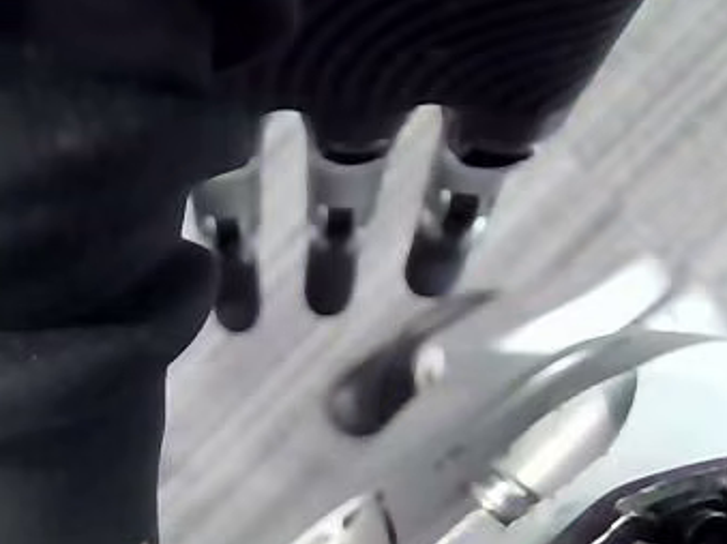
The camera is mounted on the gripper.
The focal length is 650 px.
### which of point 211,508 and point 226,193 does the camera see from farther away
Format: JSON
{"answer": "point 211,508"}

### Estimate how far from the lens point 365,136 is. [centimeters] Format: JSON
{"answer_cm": 12.0}

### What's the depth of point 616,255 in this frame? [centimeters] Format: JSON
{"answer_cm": 53.3}

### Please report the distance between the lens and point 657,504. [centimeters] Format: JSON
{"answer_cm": 13.1}

